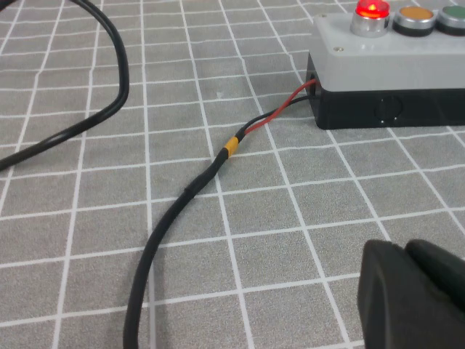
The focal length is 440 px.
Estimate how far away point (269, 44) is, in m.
0.475
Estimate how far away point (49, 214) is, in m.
0.295
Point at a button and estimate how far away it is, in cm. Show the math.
Location: (414, 21)
Edge pixels: (393, 21), (434, 21)
Size in pixels = 434 - 393 = 41 px
Physical size ≈ 2.9 cm
Distance = focal length * physical size / size in pixels = 440 * 2.9 / 41 = 31.1 cm
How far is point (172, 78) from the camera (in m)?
0.425
